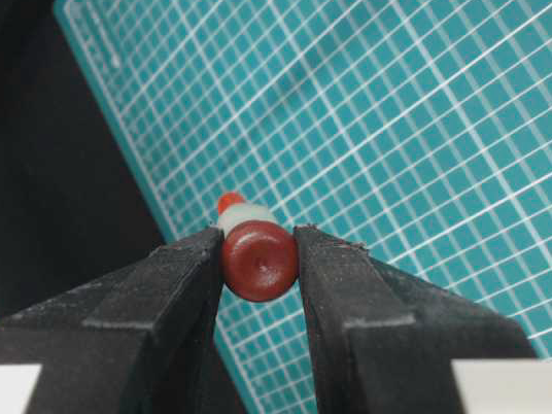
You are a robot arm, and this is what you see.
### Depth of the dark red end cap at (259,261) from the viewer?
5.8 inches

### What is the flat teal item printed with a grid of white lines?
A cutting mat

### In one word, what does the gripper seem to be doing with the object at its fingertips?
Grasping

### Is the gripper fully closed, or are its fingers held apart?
Its fingers are held apart, partly open around an object.

